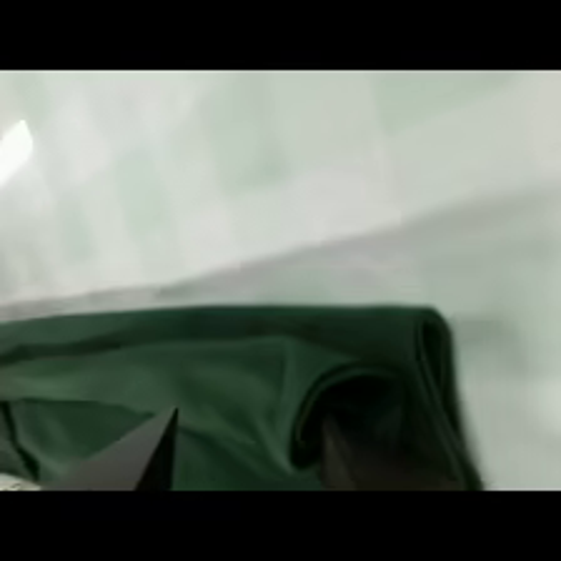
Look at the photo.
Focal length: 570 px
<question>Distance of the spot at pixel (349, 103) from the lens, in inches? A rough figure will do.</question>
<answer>7</answer>
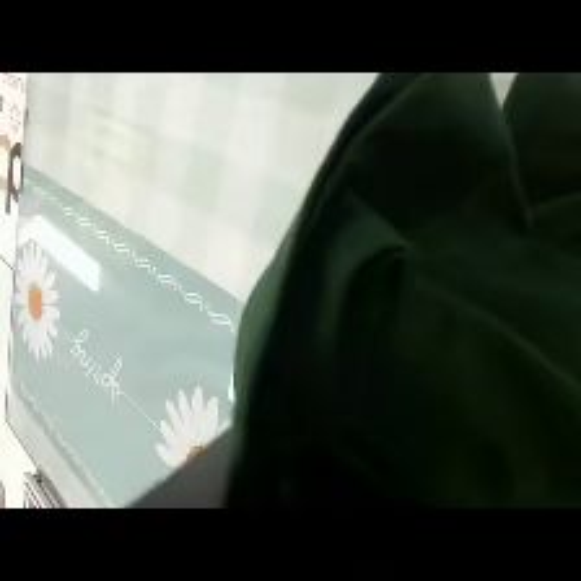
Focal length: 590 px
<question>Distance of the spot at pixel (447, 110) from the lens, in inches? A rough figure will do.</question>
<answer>10</answer>
